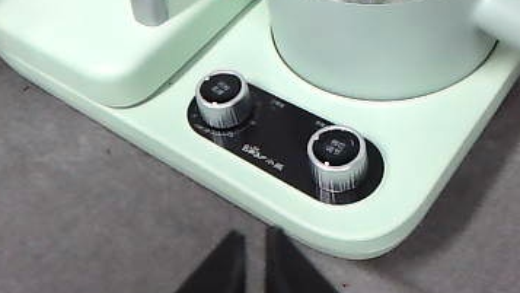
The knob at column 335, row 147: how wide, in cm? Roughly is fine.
3 centimeters
